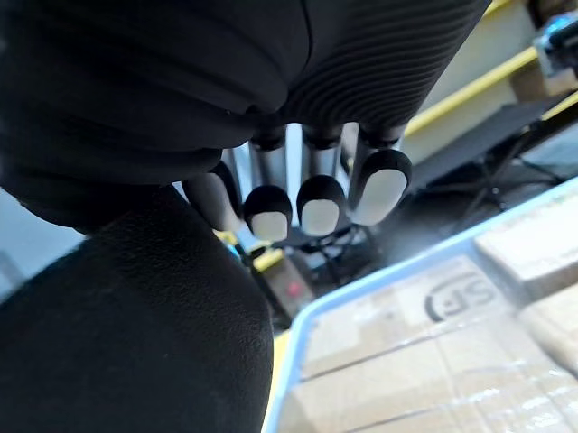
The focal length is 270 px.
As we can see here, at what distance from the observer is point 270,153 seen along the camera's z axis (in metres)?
0.103

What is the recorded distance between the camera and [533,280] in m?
0.273

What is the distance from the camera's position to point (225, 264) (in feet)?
0.284

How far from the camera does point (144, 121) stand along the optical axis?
2.04 inches

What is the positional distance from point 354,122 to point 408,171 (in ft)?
0.088

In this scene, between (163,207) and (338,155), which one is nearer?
(163,207)

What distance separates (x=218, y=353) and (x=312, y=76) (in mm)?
75

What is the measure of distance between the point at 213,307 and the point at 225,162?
1.90 inches

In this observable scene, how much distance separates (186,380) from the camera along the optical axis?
0.066 metres

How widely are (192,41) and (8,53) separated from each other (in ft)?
0.091

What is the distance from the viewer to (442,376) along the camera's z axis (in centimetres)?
25.6

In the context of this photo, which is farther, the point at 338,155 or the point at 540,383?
the point at 540,383

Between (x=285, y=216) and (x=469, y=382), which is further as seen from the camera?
(x=469, y=382)

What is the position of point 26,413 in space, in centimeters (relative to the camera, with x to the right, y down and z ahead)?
(-4.5, 3.2, 4.5)

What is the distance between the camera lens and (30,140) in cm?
5.0

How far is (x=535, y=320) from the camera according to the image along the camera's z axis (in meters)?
0.236

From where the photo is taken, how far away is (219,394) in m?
0.072

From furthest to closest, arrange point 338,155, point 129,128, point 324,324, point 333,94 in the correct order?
point 324,324 > point 338,155 > point 333,94 > point 129,128

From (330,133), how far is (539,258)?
1.073ft

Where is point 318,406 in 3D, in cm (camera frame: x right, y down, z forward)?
(3.8, 21.0, 32.0)

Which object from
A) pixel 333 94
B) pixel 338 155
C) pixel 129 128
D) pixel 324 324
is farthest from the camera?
pixel 324 324

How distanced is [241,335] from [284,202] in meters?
0.052

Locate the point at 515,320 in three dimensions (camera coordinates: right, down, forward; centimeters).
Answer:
(21.1, 8.6, 25.2)
